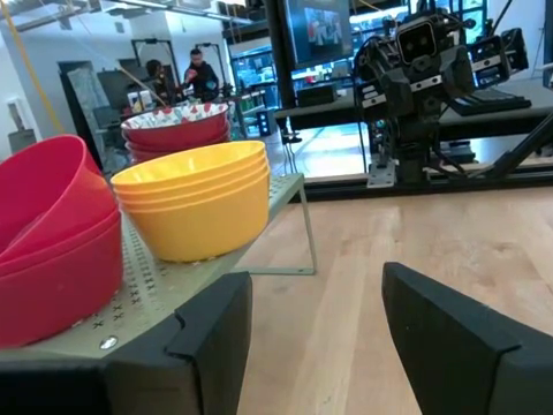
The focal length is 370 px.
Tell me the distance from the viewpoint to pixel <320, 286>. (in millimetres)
453 mm.

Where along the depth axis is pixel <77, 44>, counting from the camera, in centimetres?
446.5 cm.

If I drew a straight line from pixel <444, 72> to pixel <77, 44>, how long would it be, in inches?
201.2 in.

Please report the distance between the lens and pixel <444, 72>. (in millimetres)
432 mm.

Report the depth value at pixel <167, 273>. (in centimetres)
26.0 cm.

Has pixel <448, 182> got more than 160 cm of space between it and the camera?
No.

